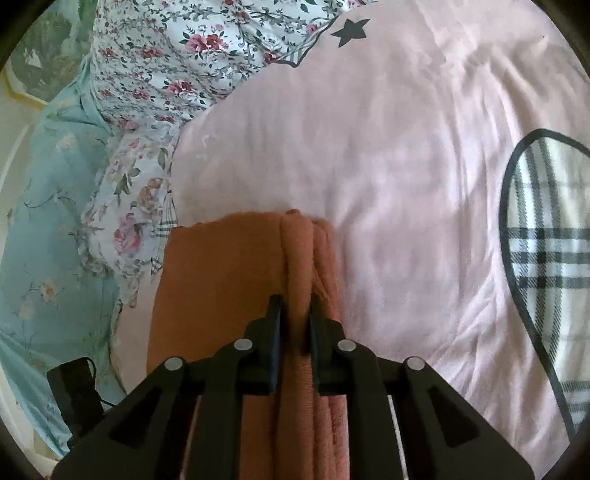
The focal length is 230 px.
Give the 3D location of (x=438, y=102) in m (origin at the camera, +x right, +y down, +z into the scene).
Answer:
(0.090, -0.088, 0.098)

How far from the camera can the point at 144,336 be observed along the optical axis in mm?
384

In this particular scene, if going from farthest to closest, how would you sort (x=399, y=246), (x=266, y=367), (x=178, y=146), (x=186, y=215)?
1. (x=178, y=146)
2. (x=186, y=215)
3. (x=399, y=246)
4. (x=266, y=367)

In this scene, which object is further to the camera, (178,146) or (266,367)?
(178,146)

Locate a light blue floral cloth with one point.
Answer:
[44, 229]

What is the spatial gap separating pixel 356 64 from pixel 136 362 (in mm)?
638

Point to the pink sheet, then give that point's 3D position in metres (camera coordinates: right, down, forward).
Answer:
(406, 166), at (0.066, -0.046, 0.116)

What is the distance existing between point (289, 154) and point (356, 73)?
9.1 centimetres

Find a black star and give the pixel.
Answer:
[350,32]

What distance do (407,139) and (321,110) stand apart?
79 mm

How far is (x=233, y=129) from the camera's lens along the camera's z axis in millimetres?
256

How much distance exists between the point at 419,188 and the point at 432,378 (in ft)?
0.322

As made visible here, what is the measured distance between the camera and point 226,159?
251 mm

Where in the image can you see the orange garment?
[228,266]

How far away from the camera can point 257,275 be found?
123mm

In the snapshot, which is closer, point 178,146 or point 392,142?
point 392,142

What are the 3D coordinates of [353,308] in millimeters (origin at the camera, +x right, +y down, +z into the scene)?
(35, 37, 124)

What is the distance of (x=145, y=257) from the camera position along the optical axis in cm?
46.2

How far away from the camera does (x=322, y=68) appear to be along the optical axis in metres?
0.162

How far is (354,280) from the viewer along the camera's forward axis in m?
0.129

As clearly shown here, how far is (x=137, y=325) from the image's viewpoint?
41.5 cm
